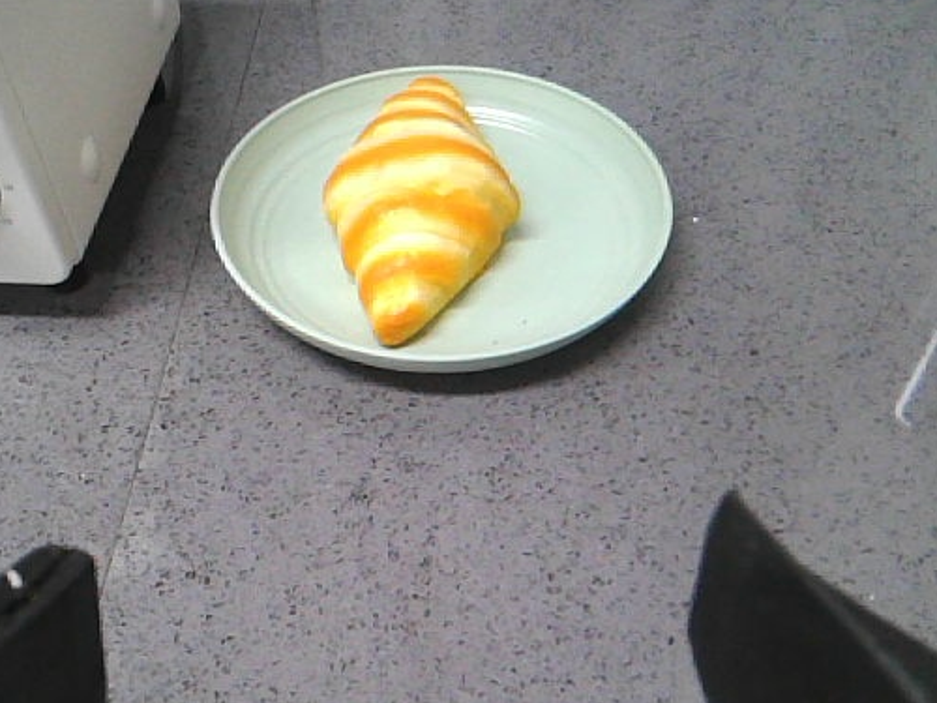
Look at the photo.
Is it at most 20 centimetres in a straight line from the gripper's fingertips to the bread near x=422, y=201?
No.

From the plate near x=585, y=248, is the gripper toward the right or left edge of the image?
left

